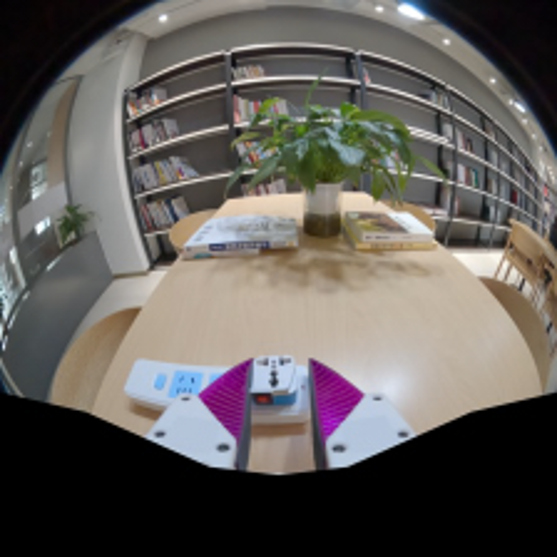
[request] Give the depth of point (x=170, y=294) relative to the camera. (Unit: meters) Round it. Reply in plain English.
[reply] The range from the camera to point (x=170, y=294) is 0.37 meters.
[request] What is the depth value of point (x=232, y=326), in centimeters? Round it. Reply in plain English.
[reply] In camera coordinates, point (x=232, y=326) has a depth of 29 centimeters.
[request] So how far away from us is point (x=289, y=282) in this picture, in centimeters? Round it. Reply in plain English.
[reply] From the viewpoint of this photo, point (x=289, y=282) is 37 centimeters away.
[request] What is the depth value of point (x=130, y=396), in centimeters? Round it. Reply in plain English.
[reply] Point (x=130, y=396) lies at roughly 16 centimeters from the camera.
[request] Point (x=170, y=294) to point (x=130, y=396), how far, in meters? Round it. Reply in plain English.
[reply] The actual distance between point (x=170, y=294) and point (x=130, y=396) is close to 0.23 meters.
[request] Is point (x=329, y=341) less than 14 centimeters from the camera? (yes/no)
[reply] No
